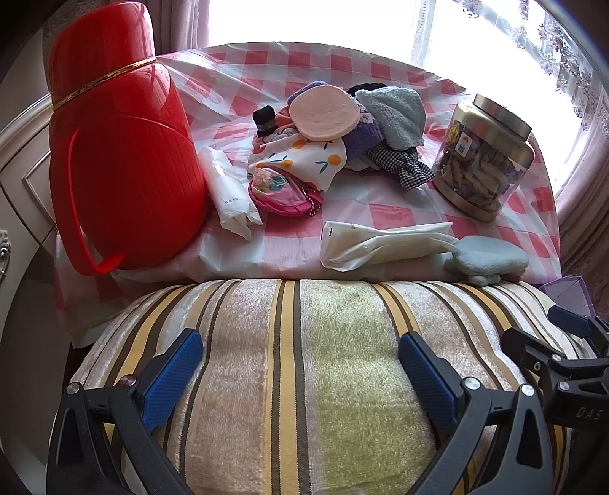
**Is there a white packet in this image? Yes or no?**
Yes.

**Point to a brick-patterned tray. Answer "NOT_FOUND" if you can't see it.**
NOT_FOUND

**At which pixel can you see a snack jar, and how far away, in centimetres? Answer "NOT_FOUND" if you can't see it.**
(483, 156), 21.0 centimeters

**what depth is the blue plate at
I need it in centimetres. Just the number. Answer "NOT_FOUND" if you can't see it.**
NOT_FOUND

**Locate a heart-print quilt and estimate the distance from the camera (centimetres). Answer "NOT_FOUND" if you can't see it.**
NOT_FOUND

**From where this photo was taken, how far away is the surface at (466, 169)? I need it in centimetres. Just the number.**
24.1

